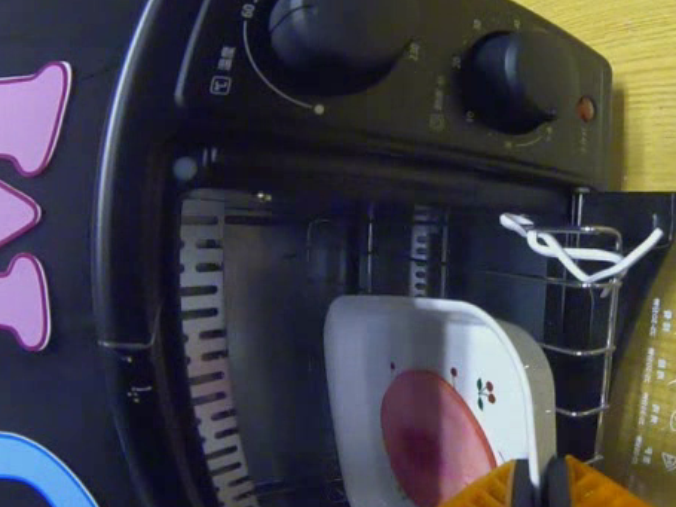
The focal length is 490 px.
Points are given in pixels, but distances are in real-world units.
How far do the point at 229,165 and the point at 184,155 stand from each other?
0.01 meters

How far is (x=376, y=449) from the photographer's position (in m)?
0.23

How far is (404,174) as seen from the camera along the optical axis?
5.13 inches

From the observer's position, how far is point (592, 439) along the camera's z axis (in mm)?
152

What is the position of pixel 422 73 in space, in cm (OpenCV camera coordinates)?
(1.9, -5.6, 12.4)

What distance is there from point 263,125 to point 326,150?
0.063ft

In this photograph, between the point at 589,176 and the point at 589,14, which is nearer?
the point at 589,176

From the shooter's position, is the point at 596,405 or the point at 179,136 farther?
the point at 596,405

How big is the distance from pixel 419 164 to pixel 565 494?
11.1cm

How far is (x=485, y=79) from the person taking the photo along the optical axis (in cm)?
12.9

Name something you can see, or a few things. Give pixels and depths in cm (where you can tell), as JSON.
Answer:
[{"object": "white plate", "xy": [415, 354], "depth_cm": 19.7}, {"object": "wire rack", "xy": [581, 339]}]

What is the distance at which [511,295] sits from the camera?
18.7 centimetres

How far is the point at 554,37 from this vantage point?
0.436ft

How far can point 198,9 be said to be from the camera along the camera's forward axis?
9.9cm

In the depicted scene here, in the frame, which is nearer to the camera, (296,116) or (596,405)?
(296,116)

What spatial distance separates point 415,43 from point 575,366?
13.5 centimetres

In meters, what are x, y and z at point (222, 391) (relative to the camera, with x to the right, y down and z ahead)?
(-0.052, 0.061, 0.191)

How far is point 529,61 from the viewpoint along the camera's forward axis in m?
0.13
